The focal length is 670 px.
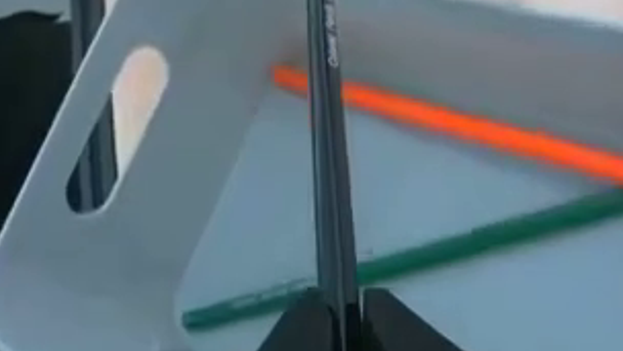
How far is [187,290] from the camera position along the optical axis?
0.827 ft

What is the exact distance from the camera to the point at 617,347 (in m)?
0.19

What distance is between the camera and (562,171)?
0.21 metres

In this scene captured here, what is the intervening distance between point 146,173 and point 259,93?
0.188 ft

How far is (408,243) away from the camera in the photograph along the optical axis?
0.730 feet

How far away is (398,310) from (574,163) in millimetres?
127

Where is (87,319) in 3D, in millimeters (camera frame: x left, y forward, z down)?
(72, 208, 46)

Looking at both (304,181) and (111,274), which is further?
(304,181)

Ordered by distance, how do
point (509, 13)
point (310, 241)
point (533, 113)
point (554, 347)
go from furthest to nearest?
point (310, 241) > point (533, 113) > point (554, 347) > point (509, 13)

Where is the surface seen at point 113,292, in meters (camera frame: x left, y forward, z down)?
(0.069, 0.227, 0.041)

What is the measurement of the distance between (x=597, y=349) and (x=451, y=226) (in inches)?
2.20

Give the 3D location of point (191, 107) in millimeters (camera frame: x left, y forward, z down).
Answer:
(43, 234, -24)

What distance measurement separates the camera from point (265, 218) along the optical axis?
249mm

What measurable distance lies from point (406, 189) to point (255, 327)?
2.83 inches

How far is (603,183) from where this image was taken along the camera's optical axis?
0.663 feet

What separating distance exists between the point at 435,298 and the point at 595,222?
53 mm

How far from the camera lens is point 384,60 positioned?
0.771 ft

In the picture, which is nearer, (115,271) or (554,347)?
(554,347)

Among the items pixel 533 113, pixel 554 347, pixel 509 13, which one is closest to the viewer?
pixel 509 13

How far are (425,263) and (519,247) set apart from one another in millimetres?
30

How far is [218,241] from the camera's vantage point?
0.26 m

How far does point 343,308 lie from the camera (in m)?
0.10

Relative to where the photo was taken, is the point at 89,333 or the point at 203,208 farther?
the point at 203,208
